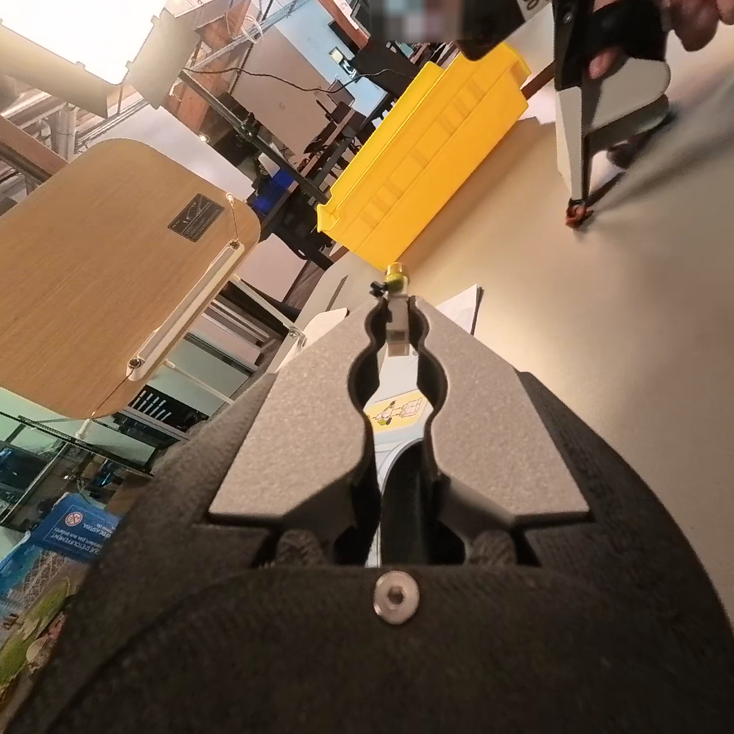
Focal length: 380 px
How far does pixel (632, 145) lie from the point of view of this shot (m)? 0.233 m
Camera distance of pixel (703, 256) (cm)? 15.3 cm
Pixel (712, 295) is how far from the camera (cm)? 14.2 cm
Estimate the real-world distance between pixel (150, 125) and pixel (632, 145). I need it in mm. 6338 mm
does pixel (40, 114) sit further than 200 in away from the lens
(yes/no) no
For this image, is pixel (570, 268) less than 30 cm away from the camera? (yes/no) yes
